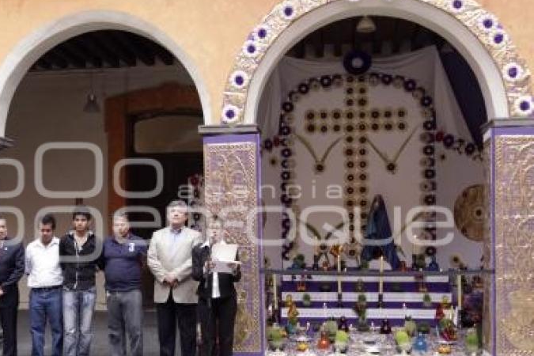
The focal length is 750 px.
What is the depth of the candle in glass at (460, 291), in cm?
812.9
